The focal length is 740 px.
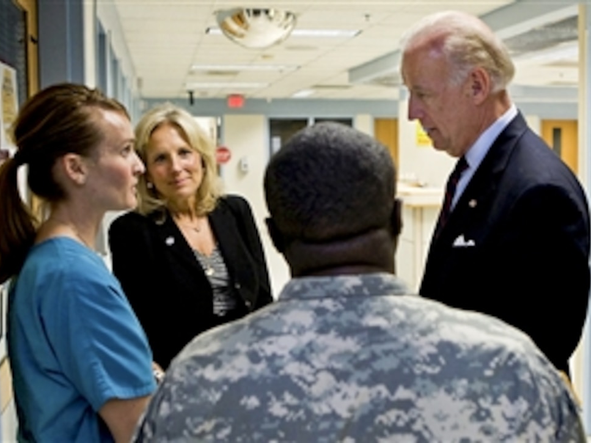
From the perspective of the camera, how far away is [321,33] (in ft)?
22.2

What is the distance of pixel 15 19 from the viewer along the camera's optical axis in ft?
7.89

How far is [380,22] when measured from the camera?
6.15 m

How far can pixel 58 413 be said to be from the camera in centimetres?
125

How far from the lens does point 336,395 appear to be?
30.9 inches

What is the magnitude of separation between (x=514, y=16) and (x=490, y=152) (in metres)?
4.06

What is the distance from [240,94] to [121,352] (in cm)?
1291

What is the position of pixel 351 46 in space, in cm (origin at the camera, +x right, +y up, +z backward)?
(57, 179, -754)

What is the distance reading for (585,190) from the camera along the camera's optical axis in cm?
400

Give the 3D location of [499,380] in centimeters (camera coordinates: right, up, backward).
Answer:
(22, -17, -79)

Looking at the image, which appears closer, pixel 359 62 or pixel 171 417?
pixel 171 417

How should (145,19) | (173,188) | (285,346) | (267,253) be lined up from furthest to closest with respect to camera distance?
(267,253)
(145,19)
(173,188)
(285,346)

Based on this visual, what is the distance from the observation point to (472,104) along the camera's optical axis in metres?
1.71

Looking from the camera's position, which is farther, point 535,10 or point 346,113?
point 346,113

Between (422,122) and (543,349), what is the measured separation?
0.61 m

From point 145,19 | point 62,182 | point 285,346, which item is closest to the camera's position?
point 285,346

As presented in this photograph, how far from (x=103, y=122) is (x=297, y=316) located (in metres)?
0.75

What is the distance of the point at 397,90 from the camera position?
1213cm

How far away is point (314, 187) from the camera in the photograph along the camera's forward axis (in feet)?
2.64

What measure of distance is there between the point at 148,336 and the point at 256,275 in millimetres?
351

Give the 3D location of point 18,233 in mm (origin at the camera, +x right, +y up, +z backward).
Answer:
(-510, -23, -1360)

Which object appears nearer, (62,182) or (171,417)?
(171,417)

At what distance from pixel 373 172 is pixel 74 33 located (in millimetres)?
2453
